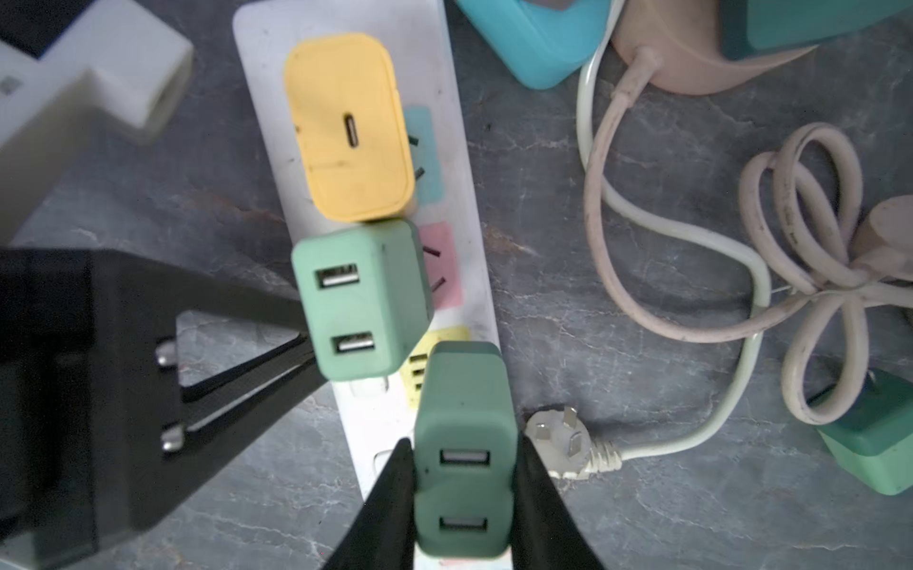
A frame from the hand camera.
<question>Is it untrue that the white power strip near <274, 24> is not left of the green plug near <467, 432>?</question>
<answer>yes</answer>
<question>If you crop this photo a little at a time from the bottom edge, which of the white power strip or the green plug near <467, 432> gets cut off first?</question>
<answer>the green plug</answer>
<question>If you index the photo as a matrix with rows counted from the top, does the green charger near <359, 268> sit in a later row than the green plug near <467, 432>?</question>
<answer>no</answer>
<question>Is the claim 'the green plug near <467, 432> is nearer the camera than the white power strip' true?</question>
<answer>yes</answer>
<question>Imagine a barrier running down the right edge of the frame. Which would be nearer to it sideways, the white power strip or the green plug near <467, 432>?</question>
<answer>the green plug</answer>
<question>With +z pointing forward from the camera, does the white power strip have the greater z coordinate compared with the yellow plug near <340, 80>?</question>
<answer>yes</answer>
